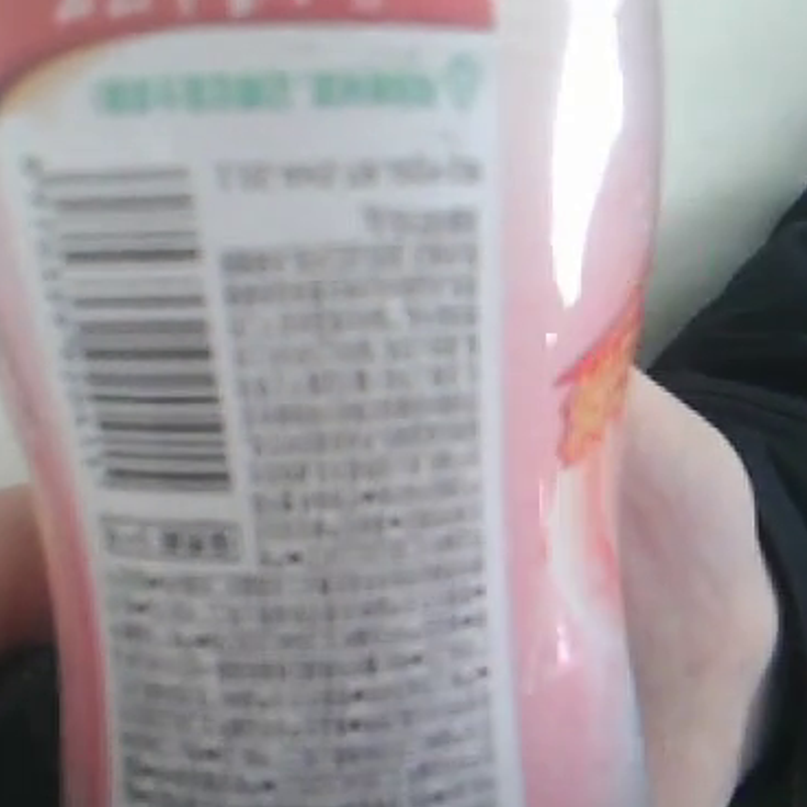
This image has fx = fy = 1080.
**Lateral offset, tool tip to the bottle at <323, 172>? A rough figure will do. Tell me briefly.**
10 millimeters to the left, roughly.

